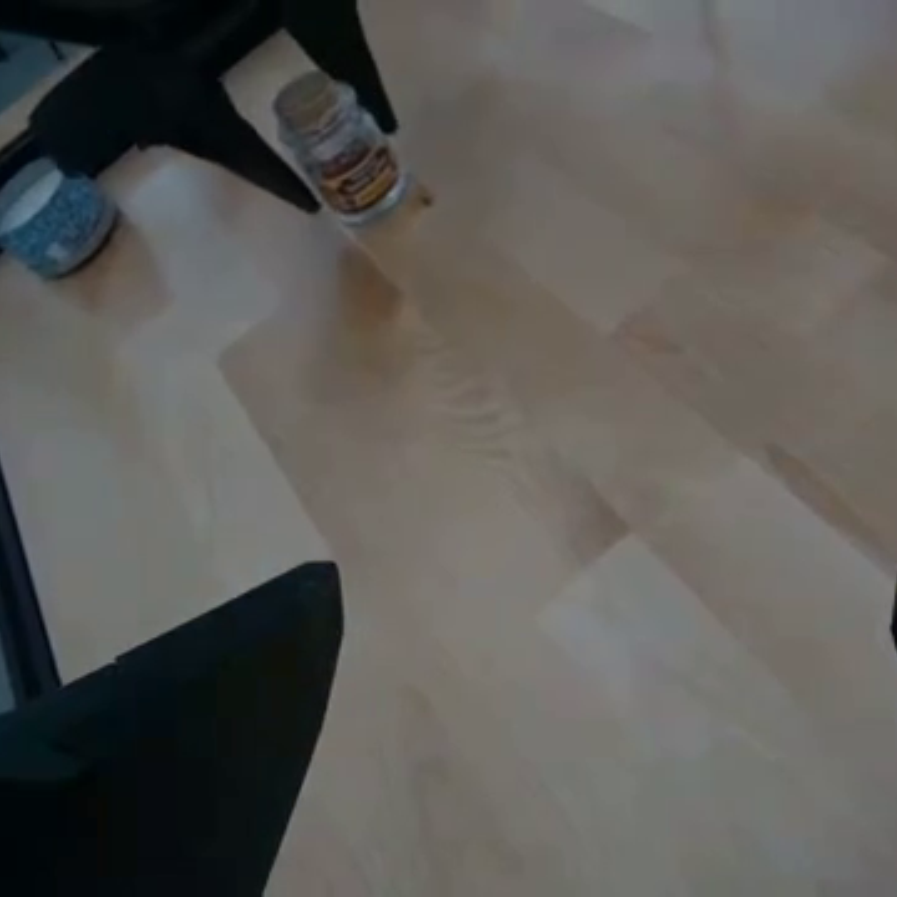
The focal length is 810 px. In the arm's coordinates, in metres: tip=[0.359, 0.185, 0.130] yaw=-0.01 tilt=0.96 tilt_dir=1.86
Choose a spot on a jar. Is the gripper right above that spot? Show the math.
Jar: pixel (332, 138)
Where the gripper would land: (777, 757)
Offset right in the image ≈ -0.148 m
Offset up in the image ≈ 0.262 m
Image right, in the arm's axes = (cos(yaw), sin(yaw)) = (cos(-0.01), sin(-0.01)) = (1.000, -0.010)
Image up, in the arm's axes = (-sin(yaw), cos(yaw)) = (0.010, 1.000)
Move = offset right * image right + offset up * image up = -0.148 * (1.000, -0.010) + 0.262 * (0.010, 1.000) = (-0.145, 0.263) m
Goal = tip + move = (0.359, 0.185) + (-0.145, 0.263) = (0.214, 0.448) m
Length of the move = sqrt((-0.145)^2 + 0.263^2) = 0.300 m
Lined up (within 0.02 m)? 0.300 >= 0.02, so no
